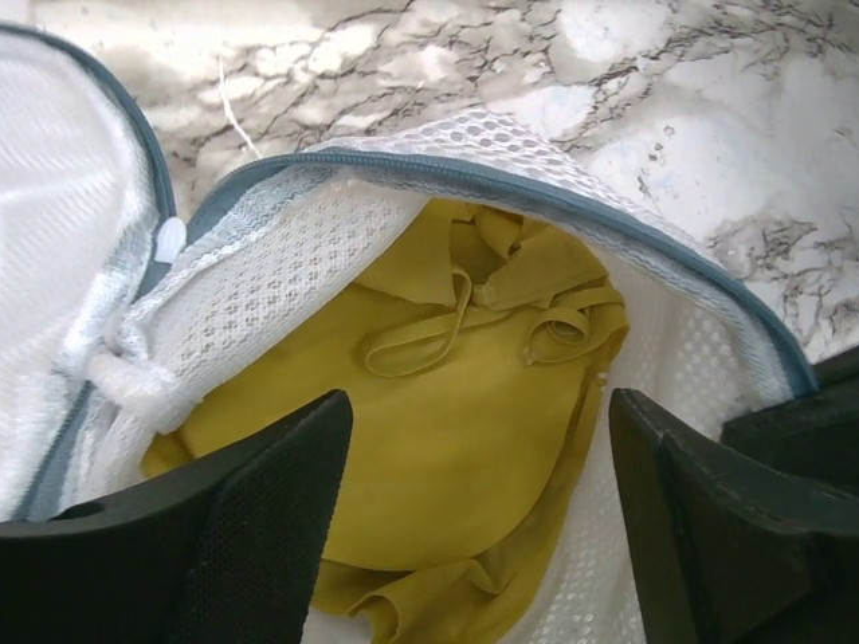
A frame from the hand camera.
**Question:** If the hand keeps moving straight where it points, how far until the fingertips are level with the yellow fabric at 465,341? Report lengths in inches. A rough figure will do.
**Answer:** 2 in

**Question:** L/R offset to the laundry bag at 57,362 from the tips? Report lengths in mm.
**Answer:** left by 135 mm

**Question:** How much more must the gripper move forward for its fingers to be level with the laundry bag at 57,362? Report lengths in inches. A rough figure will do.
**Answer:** 1 in

